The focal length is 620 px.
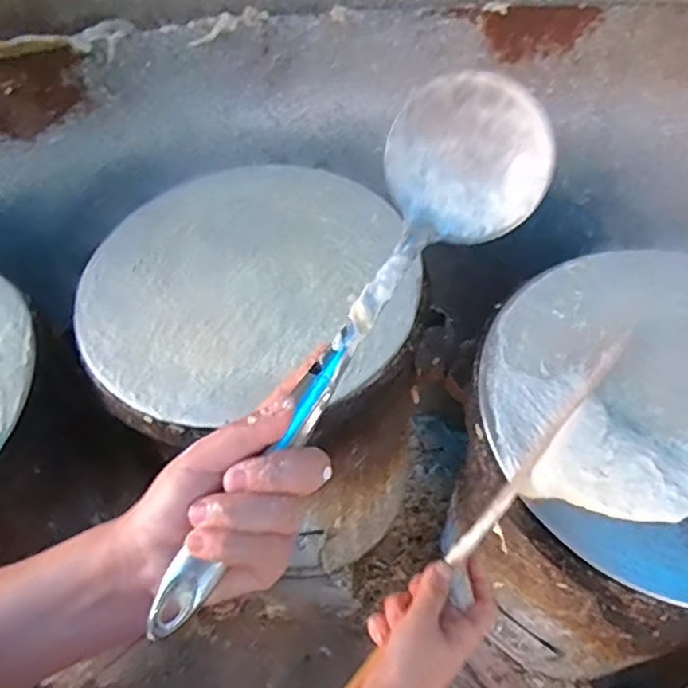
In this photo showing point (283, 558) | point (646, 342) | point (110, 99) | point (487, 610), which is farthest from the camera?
point (110, 99)

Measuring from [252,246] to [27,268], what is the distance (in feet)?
1.352

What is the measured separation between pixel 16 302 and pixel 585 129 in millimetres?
770

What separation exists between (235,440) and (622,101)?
0.787m

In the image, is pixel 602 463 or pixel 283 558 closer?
pixel 283 558

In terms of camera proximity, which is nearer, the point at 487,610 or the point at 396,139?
the point at 396,139

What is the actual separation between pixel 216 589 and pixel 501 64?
0.748 meters

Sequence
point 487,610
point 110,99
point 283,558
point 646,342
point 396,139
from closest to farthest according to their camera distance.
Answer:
point 283,558, point 396,139, point 487,610, point 646,342, point 110,99

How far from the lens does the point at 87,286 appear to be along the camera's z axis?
70.6 centimetres

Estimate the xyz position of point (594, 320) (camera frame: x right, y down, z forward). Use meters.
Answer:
(0.260, -0.024, 0.649)

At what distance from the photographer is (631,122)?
34.23 inches

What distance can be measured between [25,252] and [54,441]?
385mm

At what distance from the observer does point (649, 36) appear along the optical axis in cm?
77.6

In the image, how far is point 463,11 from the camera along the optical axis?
0.758 meters

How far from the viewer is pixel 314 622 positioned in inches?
50.40

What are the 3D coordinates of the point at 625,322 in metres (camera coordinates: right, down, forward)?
(0.287, -0.022, 0.637)

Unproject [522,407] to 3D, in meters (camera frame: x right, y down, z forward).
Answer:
(0.172, 0.061, 0.600)

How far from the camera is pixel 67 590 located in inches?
12.23

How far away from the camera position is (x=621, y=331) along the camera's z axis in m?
0.627

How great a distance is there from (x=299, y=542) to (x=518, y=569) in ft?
0.967

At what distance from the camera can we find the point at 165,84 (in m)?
0.794

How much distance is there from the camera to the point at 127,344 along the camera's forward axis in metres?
0.649

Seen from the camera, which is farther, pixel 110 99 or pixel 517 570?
pixel 110 99
